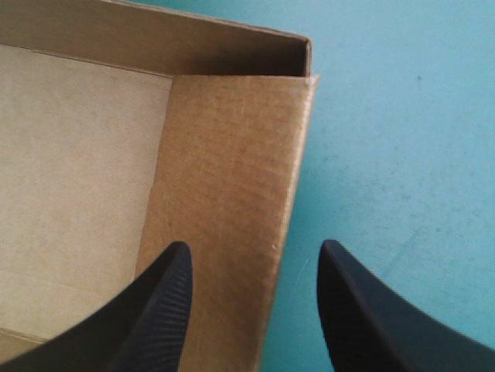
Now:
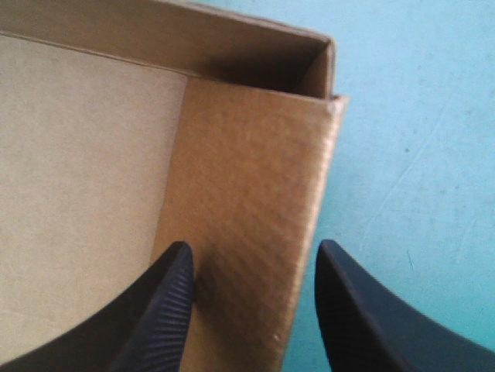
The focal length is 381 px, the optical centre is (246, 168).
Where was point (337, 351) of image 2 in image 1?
on the gripper
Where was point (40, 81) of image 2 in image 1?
out of view
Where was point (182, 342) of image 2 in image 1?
on the gripper
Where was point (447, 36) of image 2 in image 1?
hidden
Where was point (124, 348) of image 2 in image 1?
on the gripper
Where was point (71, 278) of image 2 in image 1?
out of view
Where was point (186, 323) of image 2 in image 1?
on the gripper
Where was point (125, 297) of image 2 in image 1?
on the gripper
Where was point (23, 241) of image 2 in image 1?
out of view
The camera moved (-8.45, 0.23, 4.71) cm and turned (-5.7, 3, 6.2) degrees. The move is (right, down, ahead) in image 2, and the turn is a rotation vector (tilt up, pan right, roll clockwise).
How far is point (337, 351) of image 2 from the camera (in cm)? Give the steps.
Match in image 1: it moves with the camera, so can't triangulate
Depth: about 9.7 cm
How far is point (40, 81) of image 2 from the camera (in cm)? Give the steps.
Match in image 1: out of view, so can't triangulate
Depth: about 17.9 cm
